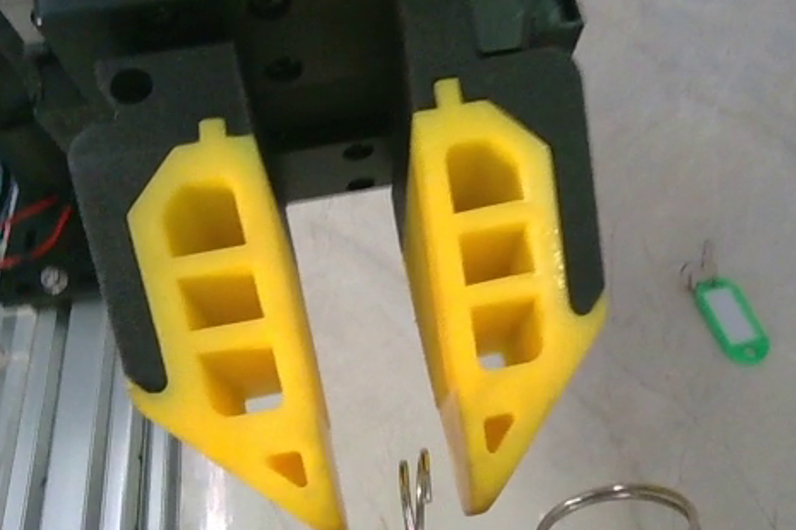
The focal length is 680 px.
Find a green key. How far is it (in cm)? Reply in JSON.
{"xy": [733, 322], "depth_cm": 32.5}
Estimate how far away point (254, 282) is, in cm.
9.9
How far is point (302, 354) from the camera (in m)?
0.10
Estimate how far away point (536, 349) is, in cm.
10.4
